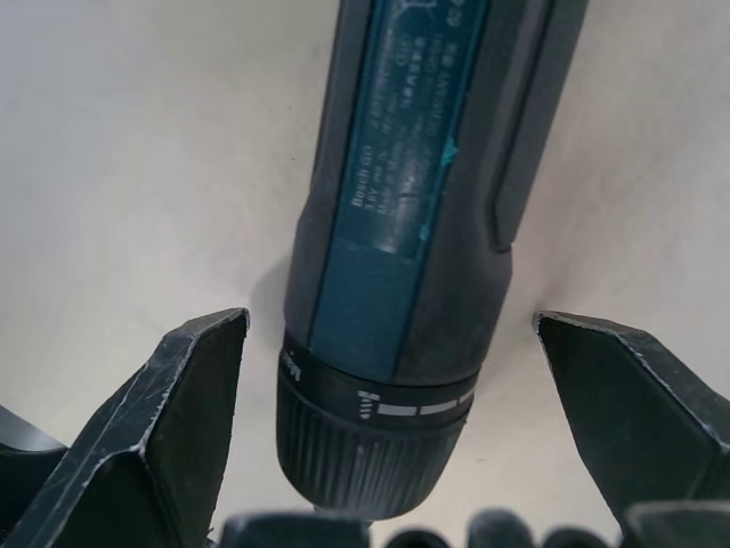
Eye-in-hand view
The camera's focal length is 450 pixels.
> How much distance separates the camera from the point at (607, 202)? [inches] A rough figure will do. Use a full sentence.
The point at (607, 202) sits 4 in from the camera.
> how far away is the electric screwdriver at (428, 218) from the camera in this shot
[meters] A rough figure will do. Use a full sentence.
The camera is separated from the electric screwdriver at (428, 218) by 0.07 m.
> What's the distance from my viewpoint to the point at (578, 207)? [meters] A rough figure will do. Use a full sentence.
Measured from the camera, the point at (578, 207) is 0.09 m away.
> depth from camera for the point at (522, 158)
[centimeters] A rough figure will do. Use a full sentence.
The camera sees the point at (522, 158) at a depth of 7 cm.
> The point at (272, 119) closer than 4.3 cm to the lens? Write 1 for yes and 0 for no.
0
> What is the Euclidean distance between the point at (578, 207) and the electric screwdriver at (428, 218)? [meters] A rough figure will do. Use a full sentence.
distance from the point at (578, 207) to the electric screwdriver at (428, 218) is roughly 0.04 m
